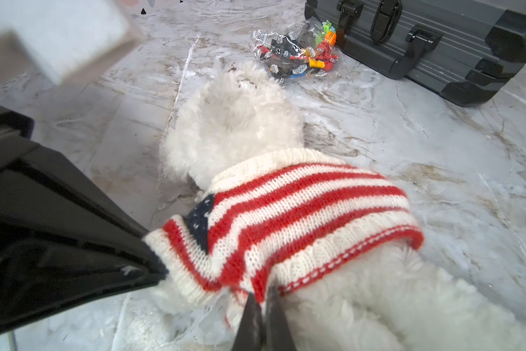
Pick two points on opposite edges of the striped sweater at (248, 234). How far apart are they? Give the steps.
Real size ≈ 14.0 cm
Opposite edges: (167, 265), (390, 182)
Size in the image = √((390 - 167)² + (265 - 182)²) = 238 px
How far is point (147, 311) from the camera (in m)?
0.166
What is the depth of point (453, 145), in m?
0.252
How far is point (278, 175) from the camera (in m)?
0.118
